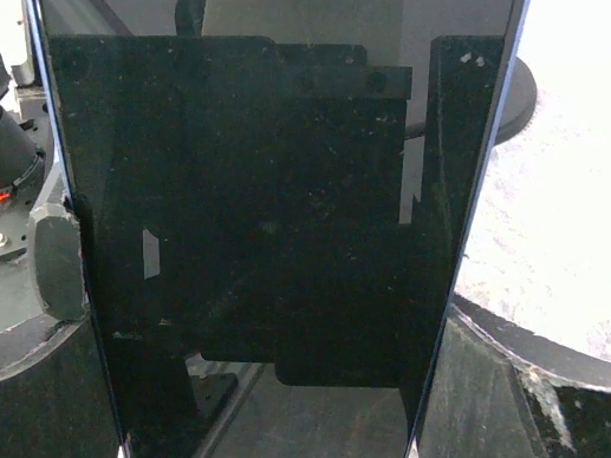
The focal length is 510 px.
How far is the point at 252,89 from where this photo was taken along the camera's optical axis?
82 millimetres

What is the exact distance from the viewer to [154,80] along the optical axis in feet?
0.263

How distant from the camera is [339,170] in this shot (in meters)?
0.089

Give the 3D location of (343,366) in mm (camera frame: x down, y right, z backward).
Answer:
(29, 8, -110)

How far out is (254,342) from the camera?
0.348 ft

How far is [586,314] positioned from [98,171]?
294mm

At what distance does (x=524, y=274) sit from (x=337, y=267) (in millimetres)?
257

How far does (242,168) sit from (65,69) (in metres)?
0.033

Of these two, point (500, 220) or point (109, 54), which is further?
point (500, 220)

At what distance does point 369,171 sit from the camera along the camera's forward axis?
8.9 cm

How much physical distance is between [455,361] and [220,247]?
0.163 feet

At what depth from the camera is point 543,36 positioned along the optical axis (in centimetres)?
43.9

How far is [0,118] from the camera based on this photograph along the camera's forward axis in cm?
41.7

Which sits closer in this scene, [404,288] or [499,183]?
[404,288]

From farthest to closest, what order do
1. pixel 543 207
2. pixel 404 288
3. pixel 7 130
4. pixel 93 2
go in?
pixel 7 130 → pixel 543 207 → pixel 404 288 → pixel 93 2

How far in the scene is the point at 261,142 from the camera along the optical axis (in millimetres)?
86

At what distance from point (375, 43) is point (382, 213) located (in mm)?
30

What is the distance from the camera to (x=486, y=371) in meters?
0.086

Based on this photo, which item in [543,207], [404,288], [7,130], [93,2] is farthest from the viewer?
[7,130]

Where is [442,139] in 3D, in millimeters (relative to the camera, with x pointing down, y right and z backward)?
(-15, 23, -87)

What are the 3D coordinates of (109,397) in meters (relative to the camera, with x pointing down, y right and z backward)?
(0.038, -0.045, -0.114)

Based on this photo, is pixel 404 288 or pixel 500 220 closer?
pixel 404 288
